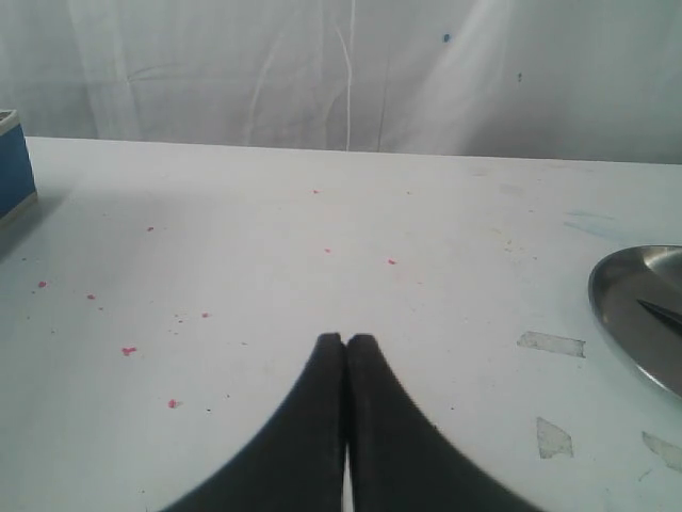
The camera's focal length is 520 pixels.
The spot at pixel (550, 249) has a depth from the camera of 53.2 centimetres.
In camera coordinates, the spot at pixel (470, 355) has a depth of 38.3 centimetres.
In this image, the depth of the spot at pixel (23, 245) is roughly 46.5 centimetres.
